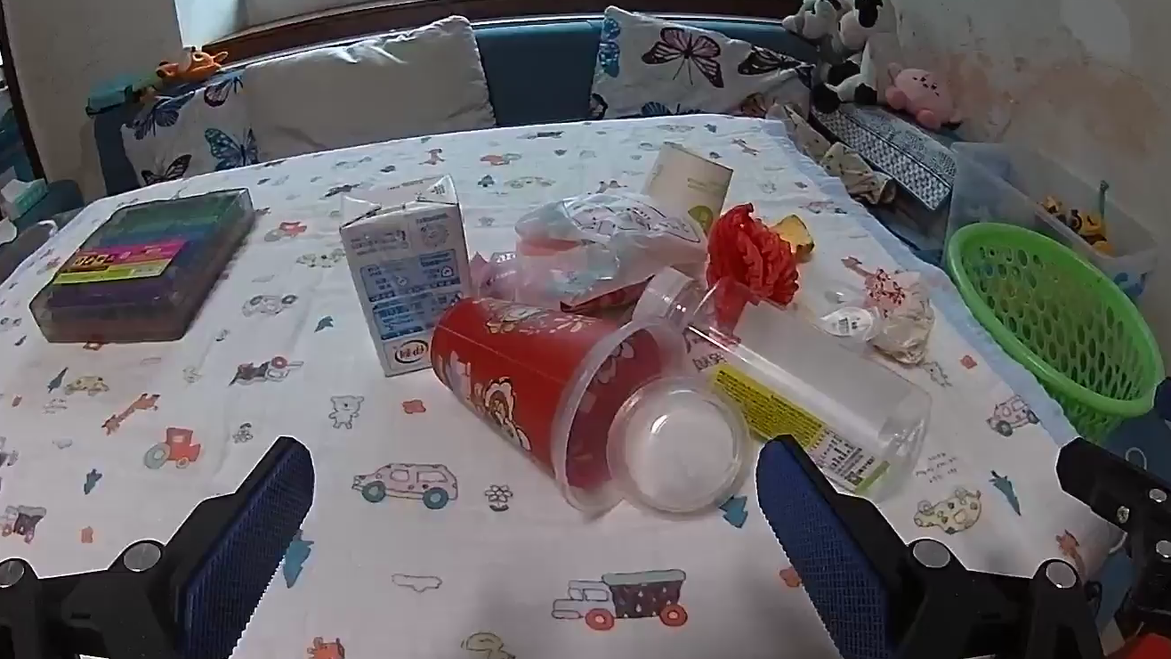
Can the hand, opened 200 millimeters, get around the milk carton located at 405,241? yes
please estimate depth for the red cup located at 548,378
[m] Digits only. 0.220
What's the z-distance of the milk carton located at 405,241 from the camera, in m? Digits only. 0.276
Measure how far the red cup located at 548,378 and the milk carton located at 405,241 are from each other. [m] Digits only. 0.109
